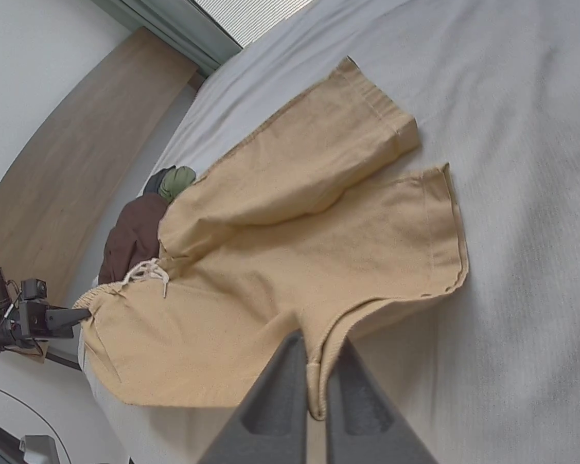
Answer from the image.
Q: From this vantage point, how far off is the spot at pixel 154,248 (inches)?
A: 20.5 inches
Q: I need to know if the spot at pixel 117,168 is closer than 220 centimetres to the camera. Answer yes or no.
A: yes
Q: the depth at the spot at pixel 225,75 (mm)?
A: 991 millimetres
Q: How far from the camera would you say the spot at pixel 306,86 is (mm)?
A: 424 millimetres
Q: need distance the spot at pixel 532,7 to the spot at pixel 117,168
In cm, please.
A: 126.7 centimetres
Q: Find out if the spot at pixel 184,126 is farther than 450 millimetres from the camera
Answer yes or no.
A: yes
